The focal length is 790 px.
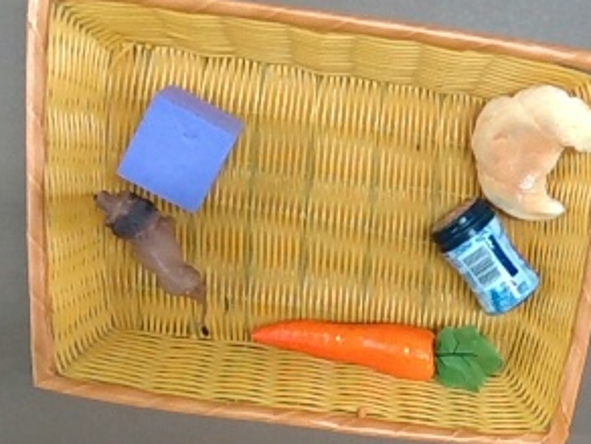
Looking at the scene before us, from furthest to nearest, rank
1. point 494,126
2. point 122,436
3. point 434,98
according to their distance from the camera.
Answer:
point 122,436 > point 434,98 > point 494,126

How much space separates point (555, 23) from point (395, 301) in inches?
9.36

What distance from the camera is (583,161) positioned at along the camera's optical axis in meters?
0.539

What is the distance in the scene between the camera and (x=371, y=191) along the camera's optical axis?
59.5 centimetres

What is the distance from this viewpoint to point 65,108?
0.560 m

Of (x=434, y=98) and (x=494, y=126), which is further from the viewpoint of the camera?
(x=434, y=98)

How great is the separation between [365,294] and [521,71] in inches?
7.96

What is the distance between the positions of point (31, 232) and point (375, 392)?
0.270 metres

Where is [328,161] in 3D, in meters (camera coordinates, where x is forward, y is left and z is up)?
(0.594, -0.026, 0.045)

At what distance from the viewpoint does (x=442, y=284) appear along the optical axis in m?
0.598

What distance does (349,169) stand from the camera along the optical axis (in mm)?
594

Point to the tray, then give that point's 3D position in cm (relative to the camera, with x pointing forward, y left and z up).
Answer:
(320, 25), at (52.0, -1.8, 12.6)

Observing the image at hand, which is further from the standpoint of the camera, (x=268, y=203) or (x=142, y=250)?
(x=268, y=203)

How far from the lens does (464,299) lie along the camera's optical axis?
0.597 meters

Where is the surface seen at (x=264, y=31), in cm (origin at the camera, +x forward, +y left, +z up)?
(53.8, 1.9, 12.6)

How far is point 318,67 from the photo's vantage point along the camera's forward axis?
0.575 m

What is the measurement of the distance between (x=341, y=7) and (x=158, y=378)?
0.302 metres

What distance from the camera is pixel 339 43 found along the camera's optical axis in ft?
1.761
